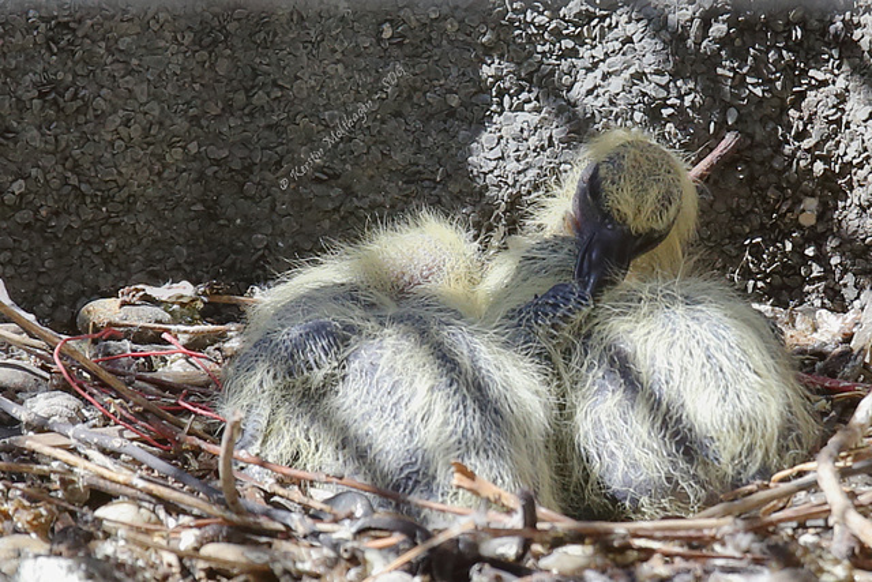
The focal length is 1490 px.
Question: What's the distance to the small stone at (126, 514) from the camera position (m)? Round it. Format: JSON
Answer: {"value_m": 0.37}

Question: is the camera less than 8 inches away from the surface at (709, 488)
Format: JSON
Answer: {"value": false}

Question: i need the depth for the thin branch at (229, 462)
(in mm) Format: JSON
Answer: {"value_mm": 338}

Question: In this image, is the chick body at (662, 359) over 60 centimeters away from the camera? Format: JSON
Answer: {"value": false}

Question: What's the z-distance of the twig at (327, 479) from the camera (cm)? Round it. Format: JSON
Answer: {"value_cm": 37}

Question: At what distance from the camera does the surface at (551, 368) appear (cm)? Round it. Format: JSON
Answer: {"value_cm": 41}

